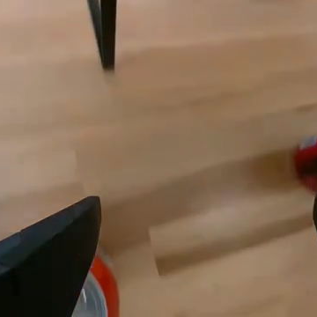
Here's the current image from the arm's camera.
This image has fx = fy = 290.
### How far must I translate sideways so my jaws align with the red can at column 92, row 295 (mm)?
50 to the left

